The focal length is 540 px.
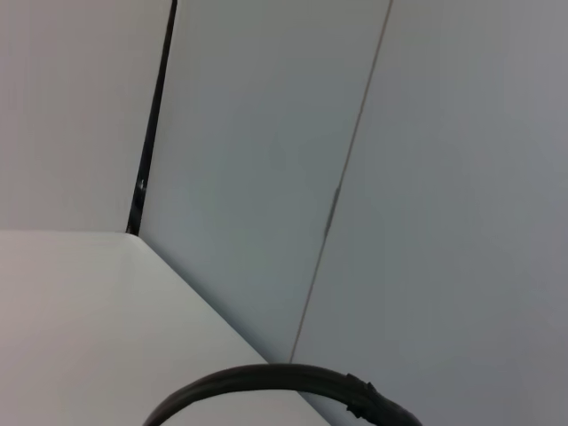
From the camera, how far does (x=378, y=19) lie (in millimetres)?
483

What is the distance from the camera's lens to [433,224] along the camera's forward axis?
435 millimetres

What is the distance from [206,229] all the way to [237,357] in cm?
19.2

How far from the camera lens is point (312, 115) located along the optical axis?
21.51 inches

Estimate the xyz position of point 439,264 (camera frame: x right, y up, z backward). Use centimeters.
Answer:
(12.0, -4.1, -43.1)

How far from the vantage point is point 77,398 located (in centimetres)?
44.1

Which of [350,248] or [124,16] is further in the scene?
[124,16]

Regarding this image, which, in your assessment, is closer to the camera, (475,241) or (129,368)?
(475,241)

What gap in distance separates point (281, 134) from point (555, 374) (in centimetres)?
34.8

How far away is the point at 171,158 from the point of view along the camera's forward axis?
779 mm

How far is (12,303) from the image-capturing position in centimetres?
55.4

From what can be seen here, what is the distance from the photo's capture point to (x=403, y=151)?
46.0 cm

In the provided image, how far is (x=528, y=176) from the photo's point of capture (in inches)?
14.86

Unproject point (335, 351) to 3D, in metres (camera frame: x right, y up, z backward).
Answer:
(0.044, -0.132, -0.516)

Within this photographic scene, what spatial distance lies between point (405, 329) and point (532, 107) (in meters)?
0.20

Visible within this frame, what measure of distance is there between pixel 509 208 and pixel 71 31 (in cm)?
56.5

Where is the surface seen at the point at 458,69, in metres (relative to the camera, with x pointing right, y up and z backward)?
(0.131, 0.113, -0.421)

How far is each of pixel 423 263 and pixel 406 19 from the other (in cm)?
20.6

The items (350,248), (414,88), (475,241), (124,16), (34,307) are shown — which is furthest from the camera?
(124,16)

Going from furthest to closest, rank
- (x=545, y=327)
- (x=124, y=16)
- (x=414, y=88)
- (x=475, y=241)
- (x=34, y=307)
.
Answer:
(x=124, y=16) > (x=34, y=307) > (x=414, y=88) > (x=475, y=241) > (x=545, y=327)

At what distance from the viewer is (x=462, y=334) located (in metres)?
0.41

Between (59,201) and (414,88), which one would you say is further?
(59,201)

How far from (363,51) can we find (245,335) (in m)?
0.34
